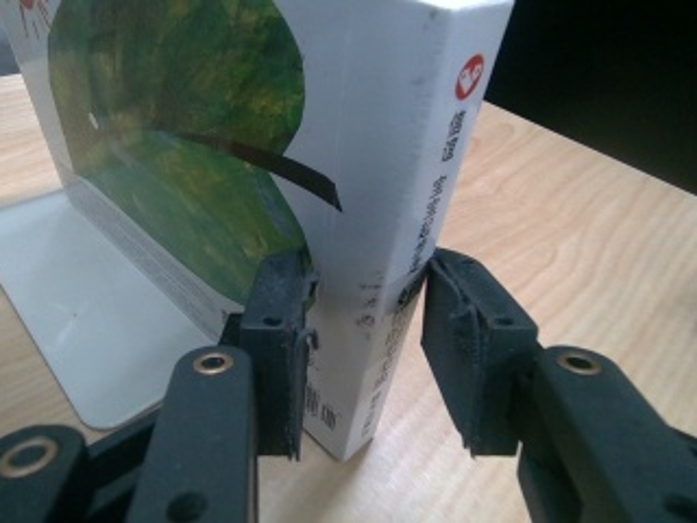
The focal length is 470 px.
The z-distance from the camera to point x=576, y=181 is 302 millimeters.
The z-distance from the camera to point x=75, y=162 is 188 millimeters.
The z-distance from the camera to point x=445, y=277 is 88 millimeters.
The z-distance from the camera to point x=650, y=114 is 540 millimeters.
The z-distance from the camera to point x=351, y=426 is 116 millimeters.
